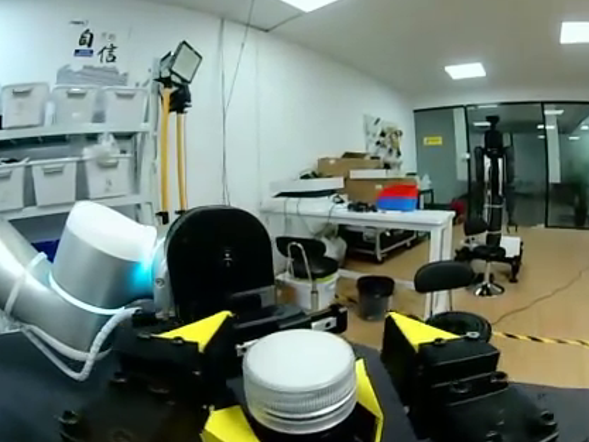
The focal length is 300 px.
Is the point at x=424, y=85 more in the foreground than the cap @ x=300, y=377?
no
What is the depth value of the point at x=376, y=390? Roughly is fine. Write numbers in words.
thirty-one centimetres
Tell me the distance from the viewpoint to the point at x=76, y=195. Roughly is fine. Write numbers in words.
one hundred twenty-nine centimetres
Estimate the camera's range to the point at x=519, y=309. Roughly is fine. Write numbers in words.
one hundred sixty-two centimetres
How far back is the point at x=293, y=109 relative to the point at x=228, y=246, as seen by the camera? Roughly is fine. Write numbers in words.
two hundred seventy-five centimetres
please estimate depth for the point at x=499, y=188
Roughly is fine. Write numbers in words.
two hundred thirty centimetres
